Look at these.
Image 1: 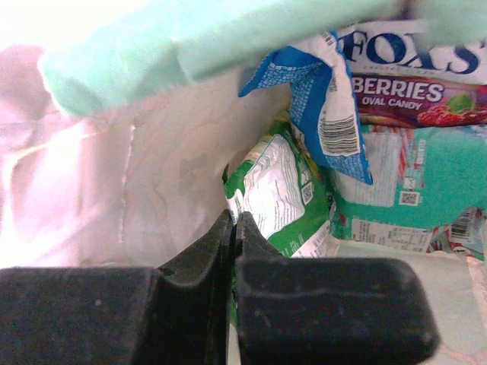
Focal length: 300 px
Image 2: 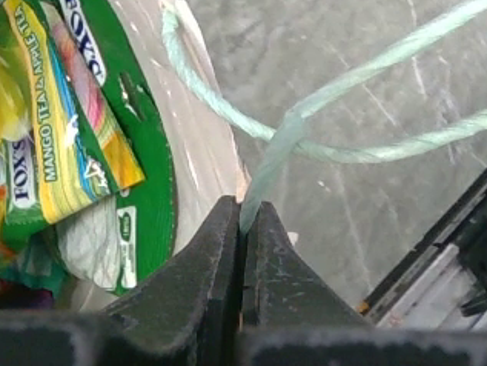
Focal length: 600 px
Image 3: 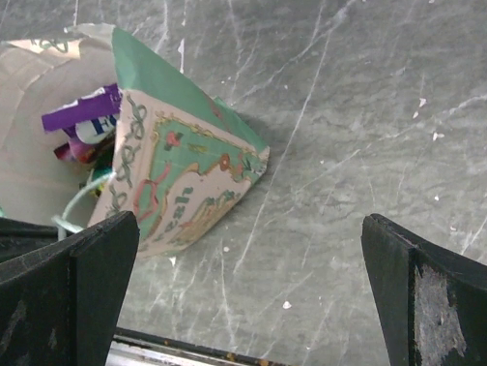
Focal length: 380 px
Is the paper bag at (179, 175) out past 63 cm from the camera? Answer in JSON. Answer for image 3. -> {"estimate": false}
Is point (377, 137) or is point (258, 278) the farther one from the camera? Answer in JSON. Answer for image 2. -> {"estimate": "point (377, 137)"}
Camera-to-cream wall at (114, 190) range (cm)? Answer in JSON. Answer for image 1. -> {"estimate_cm": 17.2}
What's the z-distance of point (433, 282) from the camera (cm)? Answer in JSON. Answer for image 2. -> {"estimate_cm": 45.9}
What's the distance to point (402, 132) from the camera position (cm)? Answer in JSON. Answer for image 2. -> {"estimate_cm": 44.7}
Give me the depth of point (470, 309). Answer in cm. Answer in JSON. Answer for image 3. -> {"estimate_cm": 7.0}
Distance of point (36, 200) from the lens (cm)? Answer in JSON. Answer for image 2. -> {"estimate_cm": 21.6}
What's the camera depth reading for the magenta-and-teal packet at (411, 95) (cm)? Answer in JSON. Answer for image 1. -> {"estimate_cm": 18.2}
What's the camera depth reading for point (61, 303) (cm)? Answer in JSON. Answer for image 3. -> {"estimate_cm": 9.7}
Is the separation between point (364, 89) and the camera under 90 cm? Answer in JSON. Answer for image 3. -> {"estimate": true}
